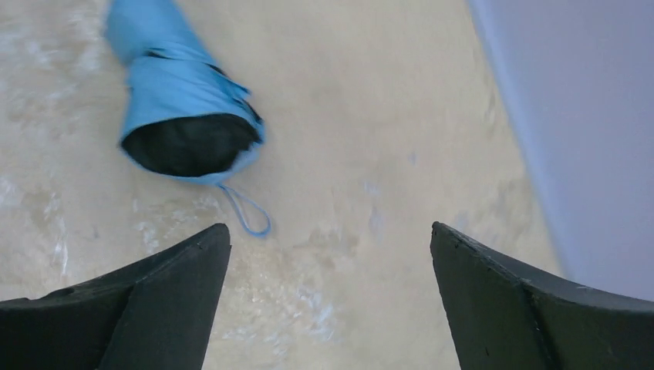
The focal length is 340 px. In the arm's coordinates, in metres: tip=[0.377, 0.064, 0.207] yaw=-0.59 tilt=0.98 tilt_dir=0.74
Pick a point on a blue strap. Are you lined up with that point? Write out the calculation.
Blue strap: pixel (260, 234)
Going straight down, the gripper lands at: (263, 239)
Error right in the picture ≈ -0.003 m
Error up in the picture ≈ 0.004 m
Picture right, in the arm's axes = (cos(yaw), sin(yaw)) = (cos(-0.59), sin(-0.59)) = (0.831, -0.556)
Picture up, in the arm's axes = (-sin(yaw), cos(yaw)) = (0.556, 0.831)
Move = error right · picture right + error up · picture up = -0.003 · (0.831, -0.556) + 0.004 · (0.556, 0.831) = (0.000, 0.005) m
Target = tip + move = (0.377, 0.064) + (0.000, 0.005) = (0.377, 0.069) m
Distance to move = √(0.000² + 0.005²) = 0.005 m
Lined up (within 0.02 m)? 0.005 < 0.02, so yes
